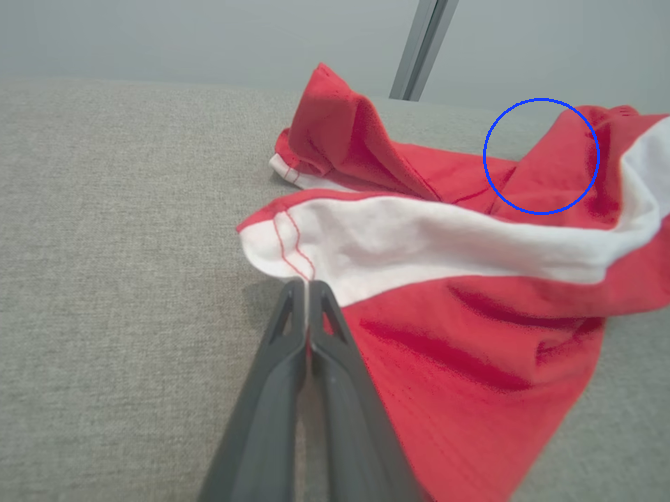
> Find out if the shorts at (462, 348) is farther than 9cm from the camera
Yep.
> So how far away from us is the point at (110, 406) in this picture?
Approximately 10.1cm.
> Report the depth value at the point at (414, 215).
Approximately 11.2cm.
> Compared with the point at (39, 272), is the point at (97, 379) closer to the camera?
Yep.
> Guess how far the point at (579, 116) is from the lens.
Approximately 20.5cm.
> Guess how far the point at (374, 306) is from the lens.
Approximately 11.8cm.
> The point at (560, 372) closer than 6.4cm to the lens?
Nope.
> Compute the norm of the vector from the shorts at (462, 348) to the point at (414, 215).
Approximately 4.9cm.
